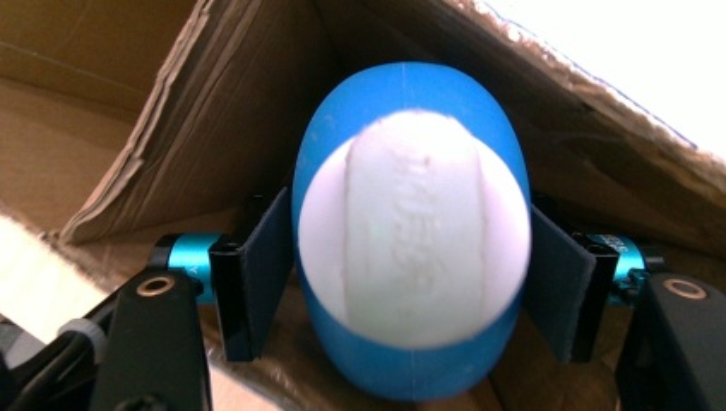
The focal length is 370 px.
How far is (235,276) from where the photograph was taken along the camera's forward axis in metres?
0.072

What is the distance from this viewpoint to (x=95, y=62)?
17.0 cm

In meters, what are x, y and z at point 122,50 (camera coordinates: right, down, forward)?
(-0.117, -0.076, 0.180)

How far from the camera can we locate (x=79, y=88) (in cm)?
16.9

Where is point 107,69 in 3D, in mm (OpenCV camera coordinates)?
(-123, -65, 178)

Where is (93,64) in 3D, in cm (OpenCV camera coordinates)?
(-12.4, -6.5, 17.0)

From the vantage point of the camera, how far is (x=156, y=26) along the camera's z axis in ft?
0.632

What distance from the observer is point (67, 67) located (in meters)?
0.161

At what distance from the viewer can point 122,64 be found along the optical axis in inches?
7.24

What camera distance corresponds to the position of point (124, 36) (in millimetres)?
178

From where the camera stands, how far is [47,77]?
0.509 feet

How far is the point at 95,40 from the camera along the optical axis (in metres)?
0.166
